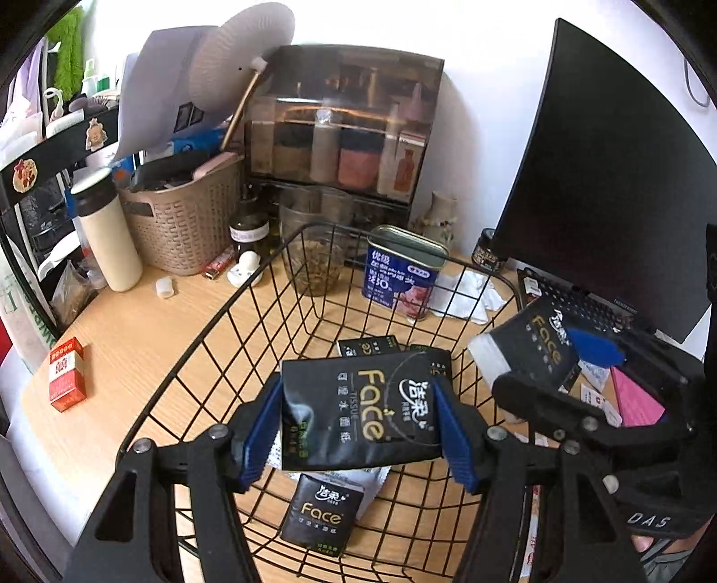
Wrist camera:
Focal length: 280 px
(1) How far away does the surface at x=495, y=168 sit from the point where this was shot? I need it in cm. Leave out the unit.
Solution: 35.9
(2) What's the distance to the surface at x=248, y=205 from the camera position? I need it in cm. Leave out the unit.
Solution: 30.6
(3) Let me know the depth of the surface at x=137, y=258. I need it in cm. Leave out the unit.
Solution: 30.2
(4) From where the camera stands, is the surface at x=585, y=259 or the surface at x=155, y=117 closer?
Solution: surface at x=155, y=117
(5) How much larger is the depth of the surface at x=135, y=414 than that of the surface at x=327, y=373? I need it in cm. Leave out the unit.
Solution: 8.2
